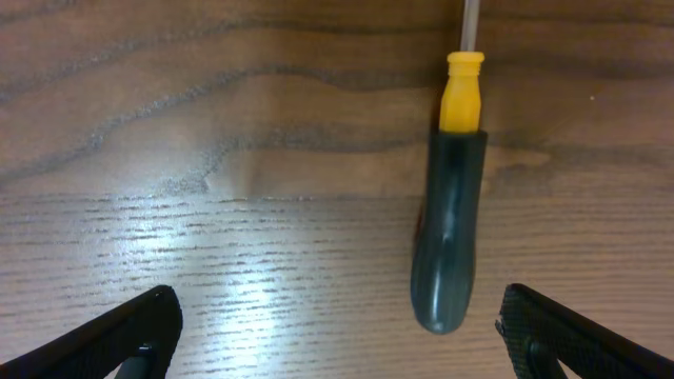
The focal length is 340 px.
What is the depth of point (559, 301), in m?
0.146
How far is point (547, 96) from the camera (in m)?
0.117
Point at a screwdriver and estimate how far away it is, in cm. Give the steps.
Location: (443, 264)
Edge pixels: (429, 163), (481, 170)
Size in pixels = sqrt((481 - 429)^2 + (170 - 163)^2) = 52 px
Real size: about 1.7 cm
Depth = focal length * real size / size in pixels = 340 * 1.7 / 52 = 11.1 cm
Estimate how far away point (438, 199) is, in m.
0.113
